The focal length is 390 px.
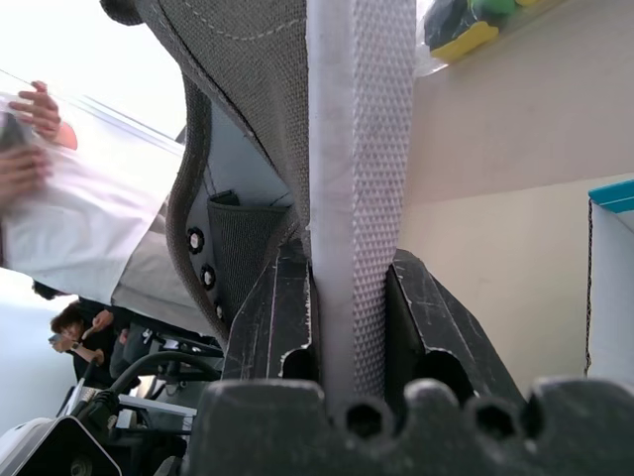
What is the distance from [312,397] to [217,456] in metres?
0.015

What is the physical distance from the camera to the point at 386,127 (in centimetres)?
6.8

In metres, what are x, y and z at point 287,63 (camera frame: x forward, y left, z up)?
(0.075, 0.005, 0.033)

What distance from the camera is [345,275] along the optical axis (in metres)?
0.069

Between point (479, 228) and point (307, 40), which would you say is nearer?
point (307, 40)

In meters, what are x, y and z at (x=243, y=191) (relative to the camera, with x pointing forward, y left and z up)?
(0.138, 0.024, 0.016)

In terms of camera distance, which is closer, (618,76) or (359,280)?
(359,280)

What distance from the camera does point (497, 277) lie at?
0.286 m

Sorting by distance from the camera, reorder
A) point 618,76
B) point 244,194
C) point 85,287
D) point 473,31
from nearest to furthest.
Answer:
1. point 244,194
2. point 618,76
3. point 473,31
4. point 85,287

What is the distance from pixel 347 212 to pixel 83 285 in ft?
3.409

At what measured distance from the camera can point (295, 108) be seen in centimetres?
7.7

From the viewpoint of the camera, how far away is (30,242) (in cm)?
90.4

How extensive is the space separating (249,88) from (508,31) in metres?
0.398

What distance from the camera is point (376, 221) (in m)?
0.070

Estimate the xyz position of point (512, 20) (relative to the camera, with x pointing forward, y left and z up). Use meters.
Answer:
(0.377, -0.194, 0.211)

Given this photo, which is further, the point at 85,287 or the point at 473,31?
the point at 85,287

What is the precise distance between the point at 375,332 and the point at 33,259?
1.071m

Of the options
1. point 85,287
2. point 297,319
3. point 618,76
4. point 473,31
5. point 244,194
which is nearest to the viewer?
point 297,319

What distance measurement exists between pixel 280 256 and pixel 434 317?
30 mm

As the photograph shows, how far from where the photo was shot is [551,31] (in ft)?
1.105

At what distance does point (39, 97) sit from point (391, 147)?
1073 mm

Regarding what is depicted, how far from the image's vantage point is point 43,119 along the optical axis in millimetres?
885

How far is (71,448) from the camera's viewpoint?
14.8 cm
